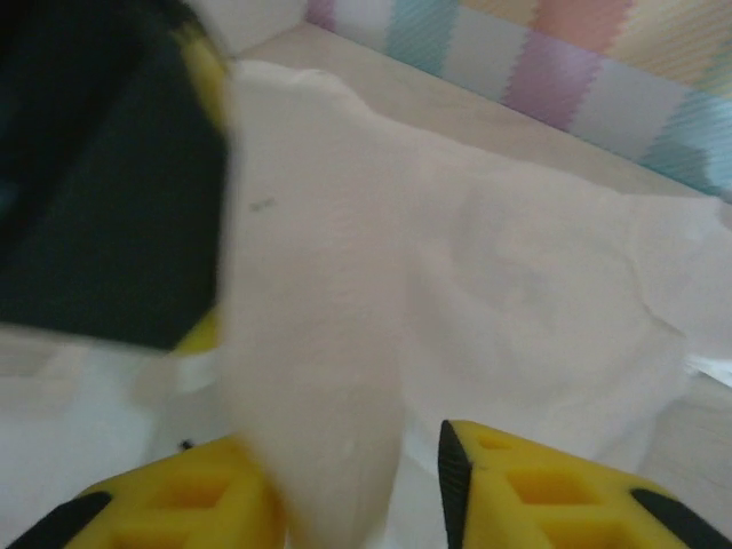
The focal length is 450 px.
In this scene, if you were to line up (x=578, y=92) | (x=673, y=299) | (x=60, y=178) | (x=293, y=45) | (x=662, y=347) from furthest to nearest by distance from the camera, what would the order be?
(x=293, y=45) → (x=578, y=92) → (x=673, y=299) → (x=662, y=347) → (x=60, y=178)

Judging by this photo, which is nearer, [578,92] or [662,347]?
[662,347]

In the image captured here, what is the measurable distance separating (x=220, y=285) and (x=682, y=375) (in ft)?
1.17

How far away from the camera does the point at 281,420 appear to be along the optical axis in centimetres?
7.8

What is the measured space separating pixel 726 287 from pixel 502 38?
0.34 m

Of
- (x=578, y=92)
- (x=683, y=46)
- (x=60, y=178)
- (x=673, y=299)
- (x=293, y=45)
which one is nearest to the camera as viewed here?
(x=60, y=178)

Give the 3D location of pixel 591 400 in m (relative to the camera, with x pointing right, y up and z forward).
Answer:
(0.155, -0.084, 0.300)

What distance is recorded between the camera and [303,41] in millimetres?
587

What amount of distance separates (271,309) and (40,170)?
4.1 cm

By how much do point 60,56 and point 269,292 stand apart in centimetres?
4.6

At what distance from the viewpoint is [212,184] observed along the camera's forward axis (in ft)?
0.24

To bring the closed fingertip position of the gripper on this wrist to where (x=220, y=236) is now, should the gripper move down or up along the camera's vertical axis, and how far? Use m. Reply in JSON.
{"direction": "up", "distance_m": 0.042}

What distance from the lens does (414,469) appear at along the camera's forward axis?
261mm

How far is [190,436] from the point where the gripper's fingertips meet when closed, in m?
0.20

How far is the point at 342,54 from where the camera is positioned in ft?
1.89

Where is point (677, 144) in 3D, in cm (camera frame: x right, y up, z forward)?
(33.8, 14.0, 47.4)

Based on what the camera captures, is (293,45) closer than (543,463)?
No

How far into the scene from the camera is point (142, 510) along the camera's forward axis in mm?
61

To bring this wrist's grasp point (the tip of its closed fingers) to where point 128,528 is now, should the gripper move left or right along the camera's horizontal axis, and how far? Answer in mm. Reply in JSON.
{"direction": "left", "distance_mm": 32}

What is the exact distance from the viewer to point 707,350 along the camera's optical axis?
336 mm

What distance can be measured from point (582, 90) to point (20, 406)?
578mm

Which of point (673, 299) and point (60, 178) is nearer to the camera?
point (60, 178)

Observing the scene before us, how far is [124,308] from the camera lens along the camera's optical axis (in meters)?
0.08

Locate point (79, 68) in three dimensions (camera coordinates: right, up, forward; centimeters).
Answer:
(-3.9, 2.9, 6.2)

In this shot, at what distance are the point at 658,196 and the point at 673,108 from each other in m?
0.09

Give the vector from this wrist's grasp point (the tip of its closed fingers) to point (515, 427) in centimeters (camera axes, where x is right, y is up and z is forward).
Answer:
(9.6, -6.1, 19.1)

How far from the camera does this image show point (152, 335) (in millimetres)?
85
